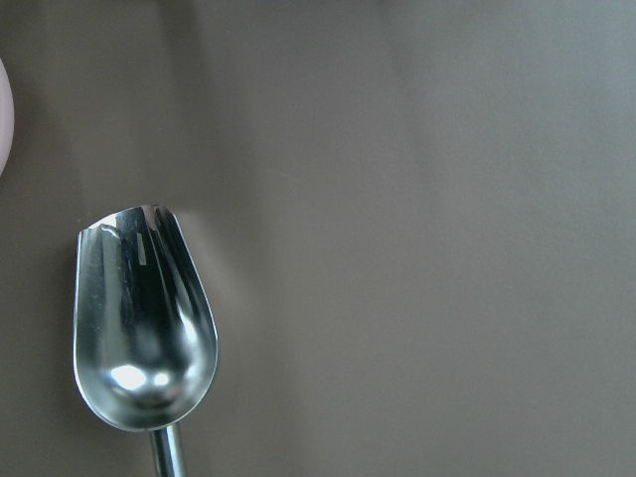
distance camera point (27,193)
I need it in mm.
335 mm
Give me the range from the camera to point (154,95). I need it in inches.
12.9 in
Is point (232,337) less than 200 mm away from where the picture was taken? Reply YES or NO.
NO
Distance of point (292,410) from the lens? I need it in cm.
33.6 cm
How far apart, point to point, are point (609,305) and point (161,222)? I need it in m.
0.318 m
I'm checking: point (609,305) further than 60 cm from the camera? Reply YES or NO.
NO
